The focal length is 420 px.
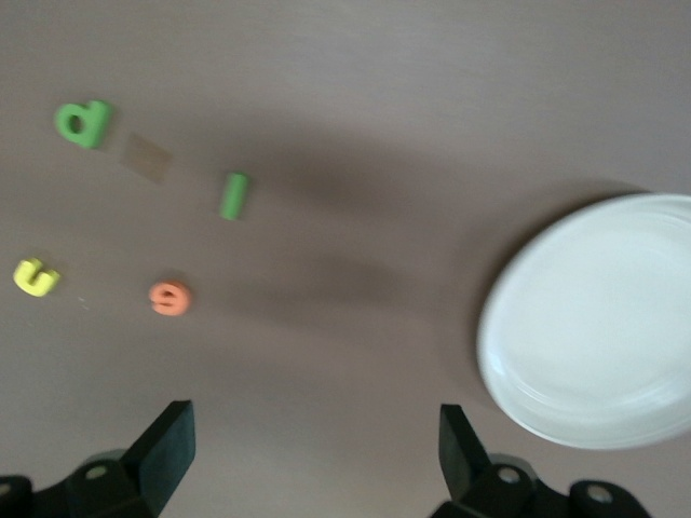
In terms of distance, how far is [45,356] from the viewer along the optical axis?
0.336 meters

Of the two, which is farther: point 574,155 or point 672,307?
point 672,307

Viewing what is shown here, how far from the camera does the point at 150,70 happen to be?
258 mm

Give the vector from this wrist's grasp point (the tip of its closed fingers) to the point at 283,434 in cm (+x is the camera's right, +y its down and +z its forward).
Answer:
(-4.5, 8.9, 19.3)

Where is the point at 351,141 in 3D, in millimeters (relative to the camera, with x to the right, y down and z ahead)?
(2, -77, 270)

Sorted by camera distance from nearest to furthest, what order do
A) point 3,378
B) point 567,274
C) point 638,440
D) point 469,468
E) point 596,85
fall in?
point 469,468
point 596,85
point 567,274
point 638,440
point 3,378

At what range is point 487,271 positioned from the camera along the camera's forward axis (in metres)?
0.297

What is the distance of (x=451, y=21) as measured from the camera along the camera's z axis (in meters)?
0.244

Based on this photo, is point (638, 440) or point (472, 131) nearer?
point (472, 131)

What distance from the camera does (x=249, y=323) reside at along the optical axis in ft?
1.047

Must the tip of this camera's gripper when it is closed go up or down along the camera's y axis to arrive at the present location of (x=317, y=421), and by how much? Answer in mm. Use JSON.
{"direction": "down", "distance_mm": 75}

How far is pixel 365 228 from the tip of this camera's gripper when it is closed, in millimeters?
152

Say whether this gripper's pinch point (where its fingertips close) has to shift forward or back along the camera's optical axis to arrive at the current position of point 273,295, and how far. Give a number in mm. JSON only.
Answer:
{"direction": "forward", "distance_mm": 146}

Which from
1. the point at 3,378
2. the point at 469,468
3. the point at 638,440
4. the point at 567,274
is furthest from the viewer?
the point at 3,378

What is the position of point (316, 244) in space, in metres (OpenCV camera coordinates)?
(-0.022, -0.011, 0.295)

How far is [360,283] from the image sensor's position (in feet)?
0.998

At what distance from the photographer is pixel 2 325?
0.328 meters

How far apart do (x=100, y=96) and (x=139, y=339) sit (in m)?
0.179

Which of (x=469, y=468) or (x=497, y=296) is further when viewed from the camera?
(x=497, y=296)

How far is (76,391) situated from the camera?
0.348m

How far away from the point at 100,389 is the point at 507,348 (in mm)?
330

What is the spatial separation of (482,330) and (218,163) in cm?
21.1

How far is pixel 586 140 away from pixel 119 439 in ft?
1.432

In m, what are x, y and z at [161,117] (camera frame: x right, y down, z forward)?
(-0.120, -0.093, 0.268)

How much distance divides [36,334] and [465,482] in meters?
0.353

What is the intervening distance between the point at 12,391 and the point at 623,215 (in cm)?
49.2

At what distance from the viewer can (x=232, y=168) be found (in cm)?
27.8
